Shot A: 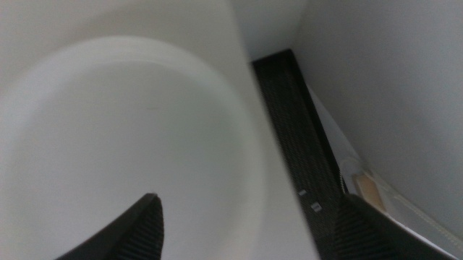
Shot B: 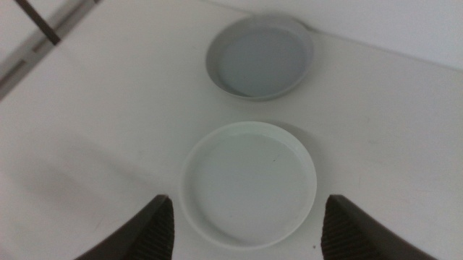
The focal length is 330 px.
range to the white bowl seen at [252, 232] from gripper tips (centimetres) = 31.2
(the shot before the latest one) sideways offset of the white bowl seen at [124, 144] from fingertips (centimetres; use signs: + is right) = -7.8
